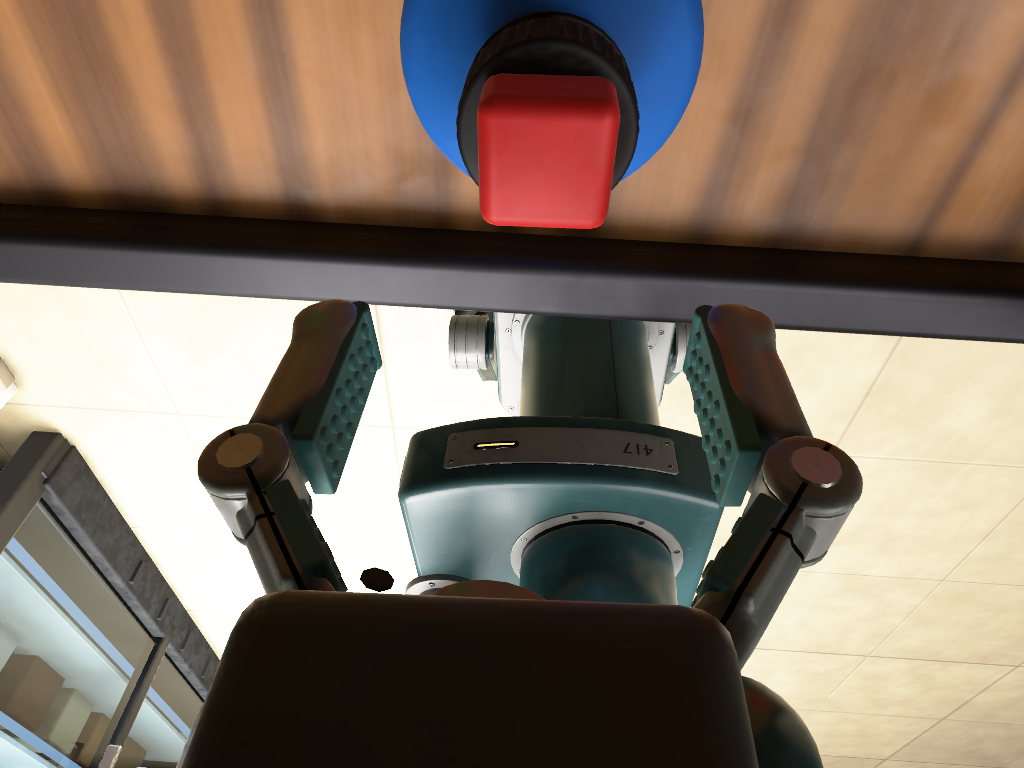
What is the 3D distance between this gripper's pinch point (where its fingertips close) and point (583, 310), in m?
0.223

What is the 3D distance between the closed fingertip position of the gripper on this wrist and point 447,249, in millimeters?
219

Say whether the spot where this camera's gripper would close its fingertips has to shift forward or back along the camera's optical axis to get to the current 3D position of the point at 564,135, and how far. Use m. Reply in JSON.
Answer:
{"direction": "back", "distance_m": 0.022}

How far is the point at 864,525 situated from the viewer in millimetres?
1964

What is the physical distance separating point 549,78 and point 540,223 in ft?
0.073

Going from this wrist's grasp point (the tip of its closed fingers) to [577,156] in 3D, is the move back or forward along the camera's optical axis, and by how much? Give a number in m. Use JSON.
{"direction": "back", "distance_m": 0.020}

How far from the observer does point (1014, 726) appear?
299.4cm

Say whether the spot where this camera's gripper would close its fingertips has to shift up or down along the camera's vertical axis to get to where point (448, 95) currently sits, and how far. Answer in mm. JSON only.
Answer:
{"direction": "up", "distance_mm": 54}

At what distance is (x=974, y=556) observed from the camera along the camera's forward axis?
2048mm

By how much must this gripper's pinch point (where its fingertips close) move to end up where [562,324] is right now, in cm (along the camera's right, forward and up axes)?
(6.0, 67.8, 6.7)

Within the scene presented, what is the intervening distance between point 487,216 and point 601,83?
0.089ft

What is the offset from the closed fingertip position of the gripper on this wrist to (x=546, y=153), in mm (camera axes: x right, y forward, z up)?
(2, -20, 29)

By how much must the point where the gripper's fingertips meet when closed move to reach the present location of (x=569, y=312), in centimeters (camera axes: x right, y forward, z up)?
(2.7, 22.0, 3.1)

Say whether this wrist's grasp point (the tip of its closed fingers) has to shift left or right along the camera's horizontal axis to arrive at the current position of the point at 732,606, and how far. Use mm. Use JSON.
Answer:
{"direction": "right", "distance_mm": 23}

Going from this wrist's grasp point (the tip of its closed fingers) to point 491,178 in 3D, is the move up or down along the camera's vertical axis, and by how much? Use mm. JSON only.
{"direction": "up", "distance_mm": 26}

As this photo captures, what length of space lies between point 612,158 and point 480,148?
21 mm

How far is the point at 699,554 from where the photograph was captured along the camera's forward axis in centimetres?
60.6

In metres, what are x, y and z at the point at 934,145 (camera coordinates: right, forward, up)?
(0.195, 0.296, 0.110)

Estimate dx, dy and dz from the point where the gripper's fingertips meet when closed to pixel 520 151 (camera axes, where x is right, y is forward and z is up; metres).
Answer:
(-0.002, -0.020, 0.029)

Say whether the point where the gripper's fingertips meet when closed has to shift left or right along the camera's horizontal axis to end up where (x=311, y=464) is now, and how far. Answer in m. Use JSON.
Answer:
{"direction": "left", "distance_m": 0.035}
